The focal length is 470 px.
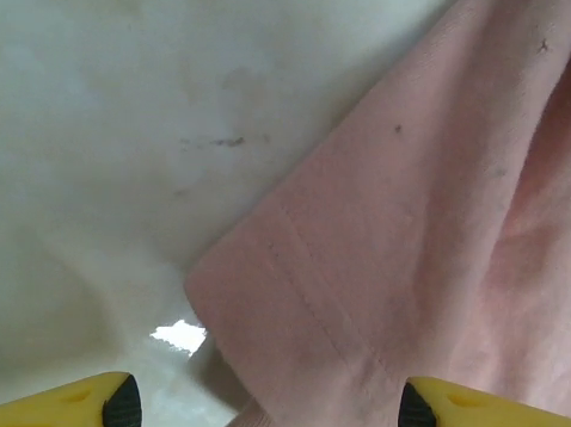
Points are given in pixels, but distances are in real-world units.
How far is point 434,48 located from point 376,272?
2.15 inches

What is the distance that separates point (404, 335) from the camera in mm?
123

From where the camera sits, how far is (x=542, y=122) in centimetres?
12.4

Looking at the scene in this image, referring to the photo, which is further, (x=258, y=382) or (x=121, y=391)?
(x=258, y=382)

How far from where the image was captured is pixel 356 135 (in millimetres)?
109

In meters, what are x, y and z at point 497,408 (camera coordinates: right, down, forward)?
(0.034, 0.032, 0.076)

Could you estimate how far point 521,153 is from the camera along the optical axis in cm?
11.8

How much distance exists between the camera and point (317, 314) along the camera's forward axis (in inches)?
4.55

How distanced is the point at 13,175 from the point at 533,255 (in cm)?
13.0

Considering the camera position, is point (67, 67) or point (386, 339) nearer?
point (67, 67)

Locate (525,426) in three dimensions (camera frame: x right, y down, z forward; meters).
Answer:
(0.036, 0.032, 0.071)

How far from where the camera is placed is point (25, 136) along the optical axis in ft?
0.28

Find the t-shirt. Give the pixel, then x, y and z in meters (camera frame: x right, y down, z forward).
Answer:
(465, 236), at (0.045, 0.006, 0.119)

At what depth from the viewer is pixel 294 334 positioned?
11.5 centimetres

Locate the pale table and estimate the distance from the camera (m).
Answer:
(72, 116), 0.088 m

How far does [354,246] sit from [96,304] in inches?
2.39

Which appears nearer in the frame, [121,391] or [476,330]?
[121,391]

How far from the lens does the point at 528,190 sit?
12.8 centimetres
